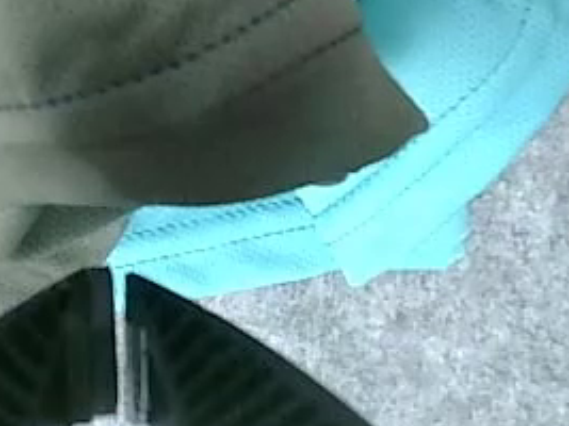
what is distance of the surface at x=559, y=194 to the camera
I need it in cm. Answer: about 22.3 centimetres
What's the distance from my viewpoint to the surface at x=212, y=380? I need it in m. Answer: about 0.109 metres
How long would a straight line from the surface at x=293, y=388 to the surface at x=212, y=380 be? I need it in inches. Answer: about 0.4 inches
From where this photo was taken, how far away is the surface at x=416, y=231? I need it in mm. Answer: about 191 millimetres
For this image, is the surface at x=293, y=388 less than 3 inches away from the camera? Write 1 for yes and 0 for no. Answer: 0
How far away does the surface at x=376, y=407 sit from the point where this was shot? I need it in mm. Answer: about 240 millimetres
